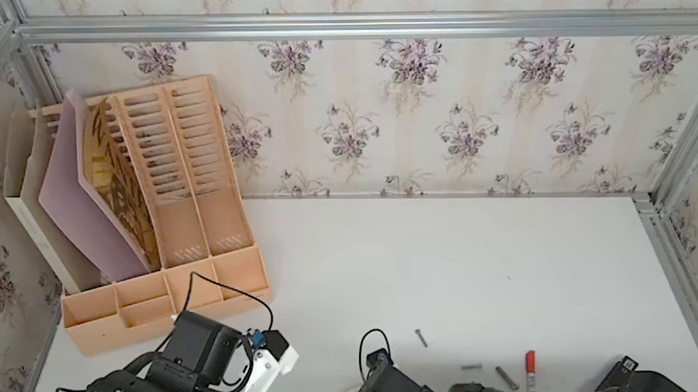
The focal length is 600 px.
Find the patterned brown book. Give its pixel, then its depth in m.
(107, 148), 1.024 m
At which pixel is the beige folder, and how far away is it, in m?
(26, 167), 0.844 m
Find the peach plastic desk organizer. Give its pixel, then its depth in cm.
(177, 140), 109.3 cm
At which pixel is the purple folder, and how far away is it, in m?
(68, 202), 0.857 m
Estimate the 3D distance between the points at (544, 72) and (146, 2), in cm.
69.3
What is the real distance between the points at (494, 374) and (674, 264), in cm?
46.9
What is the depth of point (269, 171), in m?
1.227
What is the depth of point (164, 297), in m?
0.989
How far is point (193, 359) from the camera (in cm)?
56.4
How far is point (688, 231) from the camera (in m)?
1.205
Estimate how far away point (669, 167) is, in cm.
121.2
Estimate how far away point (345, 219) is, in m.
1.237
